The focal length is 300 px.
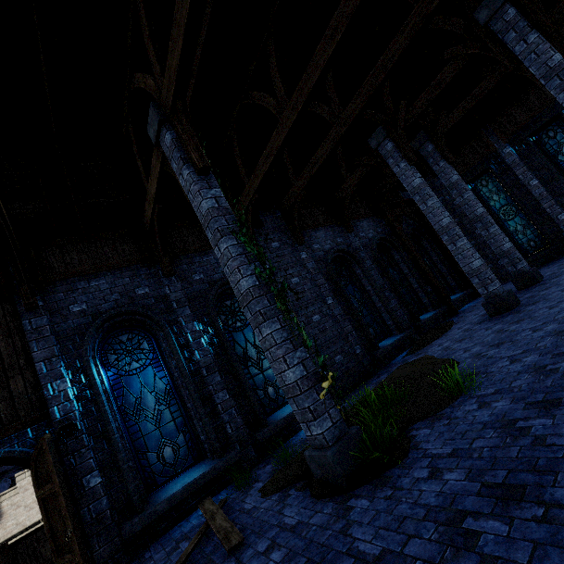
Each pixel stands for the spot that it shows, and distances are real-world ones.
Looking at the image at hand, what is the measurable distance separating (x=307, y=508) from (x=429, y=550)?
1.98m

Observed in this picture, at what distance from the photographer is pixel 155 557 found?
16.1ft

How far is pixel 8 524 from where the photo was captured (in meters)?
18.2

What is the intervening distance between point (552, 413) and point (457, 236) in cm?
734

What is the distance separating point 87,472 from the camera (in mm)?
5607

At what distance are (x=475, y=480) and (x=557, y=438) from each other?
33.8 inches

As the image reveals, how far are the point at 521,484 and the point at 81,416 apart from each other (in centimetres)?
714

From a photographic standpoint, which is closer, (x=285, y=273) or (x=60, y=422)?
(x=60, y=422)

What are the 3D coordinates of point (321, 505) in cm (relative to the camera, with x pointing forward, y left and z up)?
(380, -51, -289)

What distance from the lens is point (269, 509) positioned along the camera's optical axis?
4445 millimetres

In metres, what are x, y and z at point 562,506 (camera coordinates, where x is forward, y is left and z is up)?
(2.10, -2.01, -1.61)

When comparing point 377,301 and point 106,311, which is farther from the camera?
point 377,301

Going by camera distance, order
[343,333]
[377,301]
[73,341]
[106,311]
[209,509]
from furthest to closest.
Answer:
[377,301] > [343,333] > [106,311] > [73,341] > [209,509]

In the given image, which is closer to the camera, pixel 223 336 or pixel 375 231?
pixel 223 336

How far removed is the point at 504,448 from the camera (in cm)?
302

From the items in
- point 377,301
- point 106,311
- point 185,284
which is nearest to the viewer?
point 106,311

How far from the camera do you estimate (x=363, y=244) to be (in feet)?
43.3

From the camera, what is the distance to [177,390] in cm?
736

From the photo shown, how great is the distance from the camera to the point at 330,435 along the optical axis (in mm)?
4157

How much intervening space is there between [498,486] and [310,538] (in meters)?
2.01

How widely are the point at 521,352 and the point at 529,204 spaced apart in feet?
41.4

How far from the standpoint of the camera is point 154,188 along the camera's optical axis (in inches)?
274

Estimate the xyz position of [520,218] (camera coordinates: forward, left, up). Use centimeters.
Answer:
(1469, -1177, 316)
